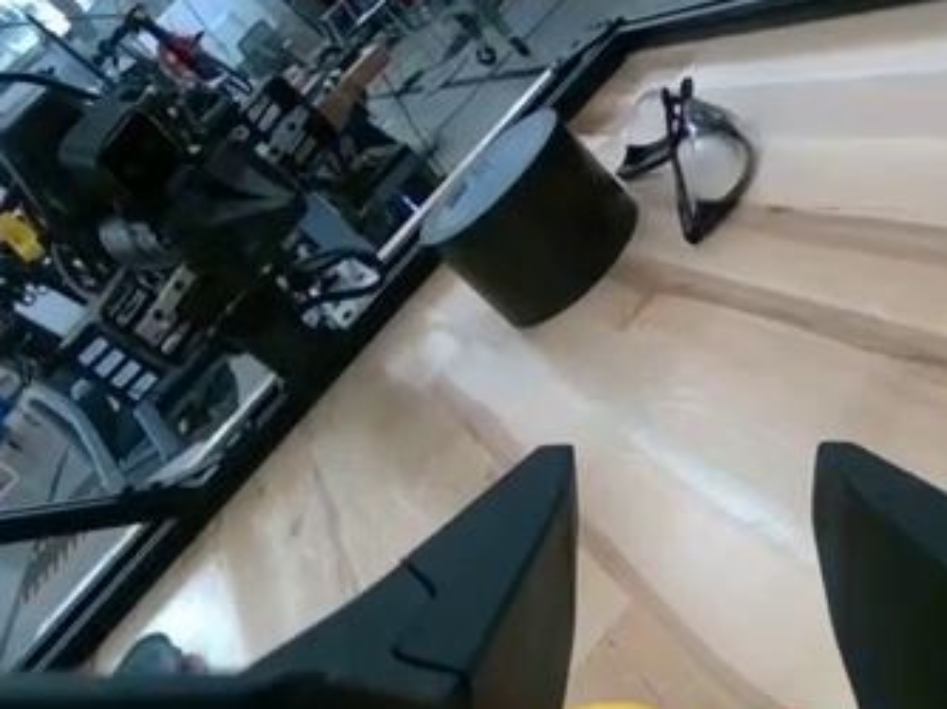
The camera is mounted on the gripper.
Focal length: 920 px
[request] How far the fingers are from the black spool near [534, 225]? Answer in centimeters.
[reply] Close to 39.1 centimeters.
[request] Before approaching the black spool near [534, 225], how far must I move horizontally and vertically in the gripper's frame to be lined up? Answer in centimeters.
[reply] Move 5.1 centimeters to the left and 6.1 centimeters down.
